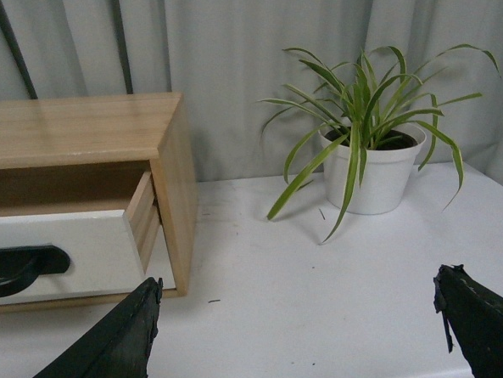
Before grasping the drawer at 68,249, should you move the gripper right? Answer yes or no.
No

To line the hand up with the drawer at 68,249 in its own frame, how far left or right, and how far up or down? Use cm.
left: 15.9 / down: 9.7

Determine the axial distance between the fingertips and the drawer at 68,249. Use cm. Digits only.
13.8

